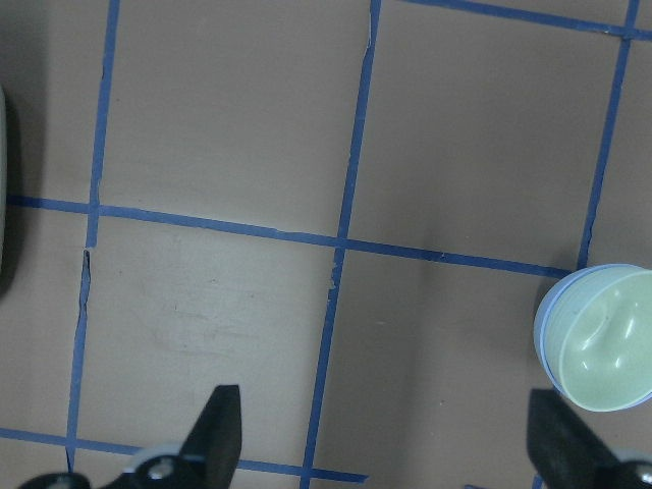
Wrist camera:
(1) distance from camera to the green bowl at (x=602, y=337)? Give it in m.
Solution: 0.461 metres
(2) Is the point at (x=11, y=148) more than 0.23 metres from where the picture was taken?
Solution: yes
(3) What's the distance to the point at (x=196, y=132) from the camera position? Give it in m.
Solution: 0.456 metres
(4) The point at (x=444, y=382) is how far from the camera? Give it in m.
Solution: 0.485 metres
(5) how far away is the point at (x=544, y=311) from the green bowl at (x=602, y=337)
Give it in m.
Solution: 0.081 metres
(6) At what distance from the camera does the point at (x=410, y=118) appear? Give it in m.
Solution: 0.458 metres
